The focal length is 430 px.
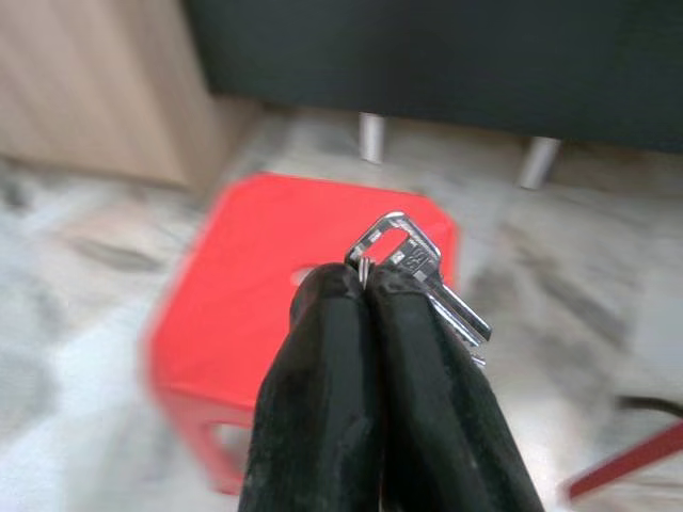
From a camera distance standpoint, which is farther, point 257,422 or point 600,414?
point 600,414

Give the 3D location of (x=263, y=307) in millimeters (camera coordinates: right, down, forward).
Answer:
(-71, 52, 402)

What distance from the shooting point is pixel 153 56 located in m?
0.788

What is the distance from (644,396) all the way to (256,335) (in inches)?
30.98

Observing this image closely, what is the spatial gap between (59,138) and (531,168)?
109.6 centimetres

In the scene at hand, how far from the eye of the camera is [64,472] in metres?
0.745

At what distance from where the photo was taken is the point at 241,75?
91.1cm

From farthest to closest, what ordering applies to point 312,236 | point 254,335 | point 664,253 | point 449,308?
point 664,253
point 312,236
point 254,335
point 449,308

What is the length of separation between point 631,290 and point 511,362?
31.9 centimetres

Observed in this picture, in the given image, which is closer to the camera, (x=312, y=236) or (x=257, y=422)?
(x=257, y=422)

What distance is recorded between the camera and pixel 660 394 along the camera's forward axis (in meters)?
0.798

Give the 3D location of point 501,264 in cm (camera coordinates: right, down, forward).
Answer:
(35.8, 2.7, 94.8)

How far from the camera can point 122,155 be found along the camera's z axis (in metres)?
0.965

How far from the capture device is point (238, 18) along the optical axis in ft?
2.682

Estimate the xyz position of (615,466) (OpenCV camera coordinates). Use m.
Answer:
(0.268, 0.208, 0.414)

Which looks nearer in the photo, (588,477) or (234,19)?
(588,477)

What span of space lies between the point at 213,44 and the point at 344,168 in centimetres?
42.8

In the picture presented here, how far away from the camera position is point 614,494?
0.403 m

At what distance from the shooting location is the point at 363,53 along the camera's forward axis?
82.3 cm

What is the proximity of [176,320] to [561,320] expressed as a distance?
30.50 inches

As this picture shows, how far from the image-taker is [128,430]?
78.0cm

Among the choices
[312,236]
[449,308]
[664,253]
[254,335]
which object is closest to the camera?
[449,308]

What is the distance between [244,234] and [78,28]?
574mm
